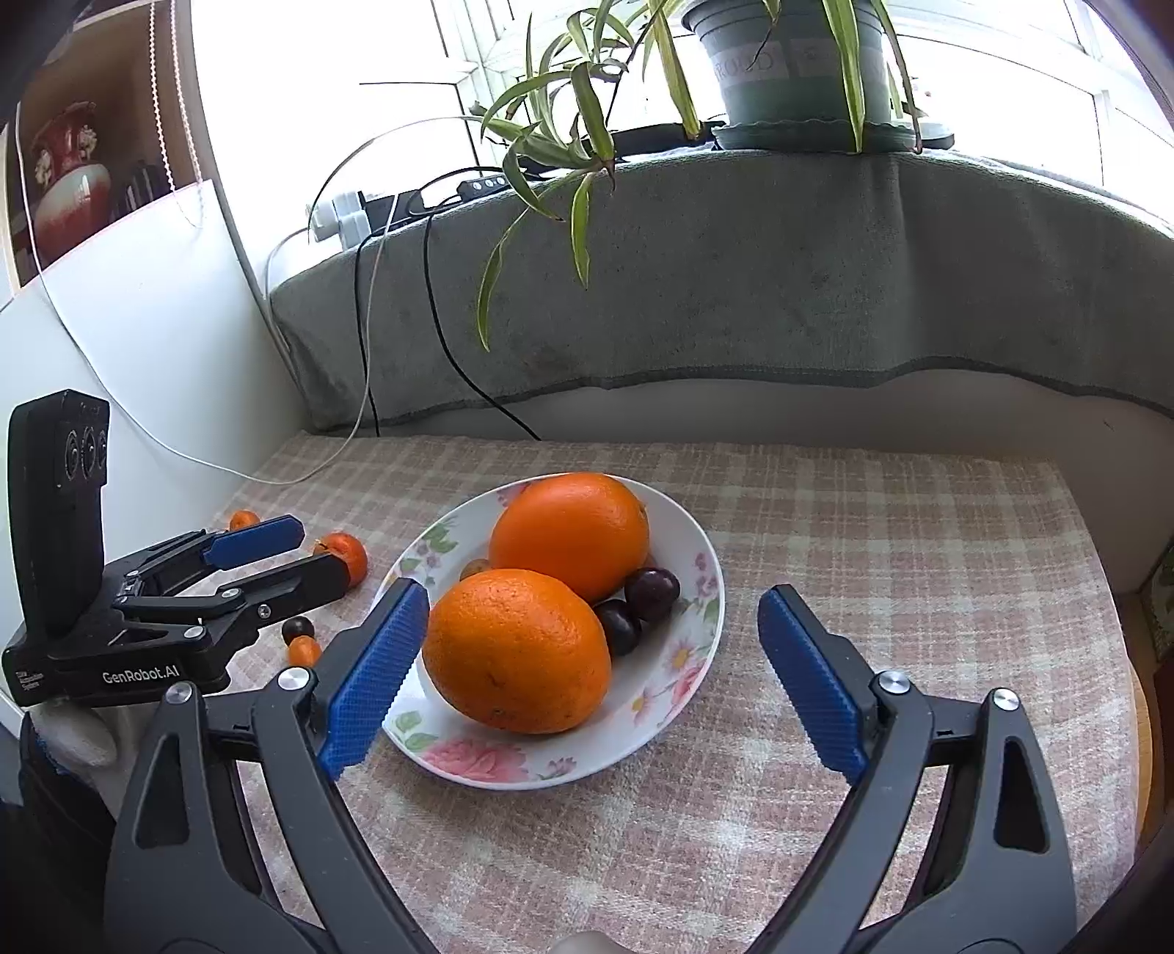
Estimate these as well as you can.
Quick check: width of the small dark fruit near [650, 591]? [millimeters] 24
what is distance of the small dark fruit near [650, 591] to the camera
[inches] 7.4
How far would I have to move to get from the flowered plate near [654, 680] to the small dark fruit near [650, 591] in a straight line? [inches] 1.5
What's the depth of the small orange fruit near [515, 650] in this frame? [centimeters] 13.7
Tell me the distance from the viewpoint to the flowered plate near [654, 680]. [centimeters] 16.5
